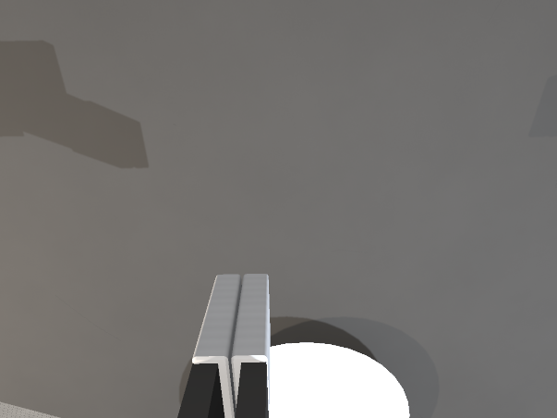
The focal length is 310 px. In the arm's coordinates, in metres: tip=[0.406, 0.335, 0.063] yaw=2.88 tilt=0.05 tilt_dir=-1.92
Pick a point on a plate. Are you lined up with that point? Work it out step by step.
Plate: pixel (332, 398)
Where the gripper would land: (257, 202)
Gap right in the image ≈ 0.054 m
Gap up in the image ≈ -0.169 m
Image right, in the arm's axes = (cos(yaw), sin(yaw)) = (cos(2.88), sin(2.88)) = (-0.966, 0.259)
Image up, in the arm's axes = (-sin(yaw), cos(yaw)) = (-0.259, -0.966)
Move = gap right * image right + gap up * image up = 0.054 * (-0.966, 0.259) + (-0.169) * (-0.259, -0.966) = (-0.008, 0.177) m
Goal = tip + move = (0.406, 0.335) + (-0.008, 0.177) = (0.398, 0.512) m
Length of the move = sqrt((-0.008)^2 + 0.177^2) = 0.177 m
Lined up (within 0.02 m)? 0.177 >= 0.02, so no
